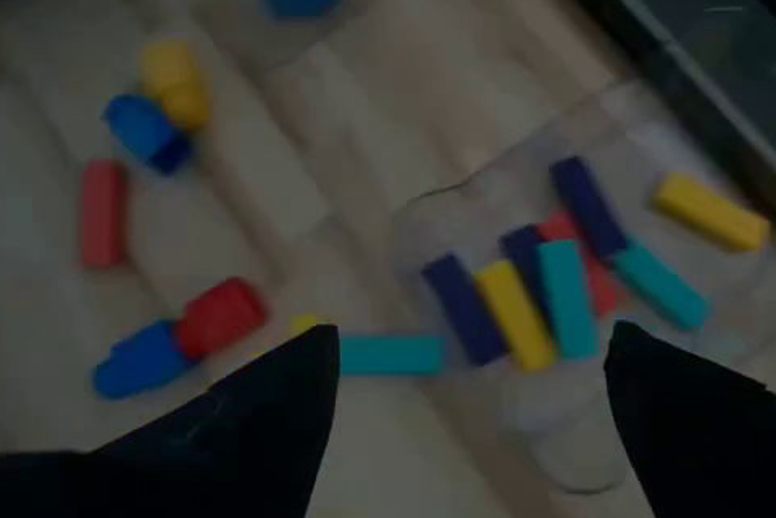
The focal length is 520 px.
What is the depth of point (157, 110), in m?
0.363
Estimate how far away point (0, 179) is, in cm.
38.1
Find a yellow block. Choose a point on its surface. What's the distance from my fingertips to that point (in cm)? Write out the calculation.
Where the fingertips would meet: at (475, 346), depth: about 10.9 cm
Yellow block: at (500, 284), depth: about 34.6 cm
Ahead = object depth - fingertip depth = 34.6 - 10.9 = 23.7 cm
Right of the fingertips: about 4.0 cm
Down from the fingertips: about 0.0 cm
Total distance = sqrt(ahead^2 + right^2 + down^2) = sqrt(23.7^2 + 4.0^2 + 0.0^2) = 24.0 cm
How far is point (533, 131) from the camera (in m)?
0.390
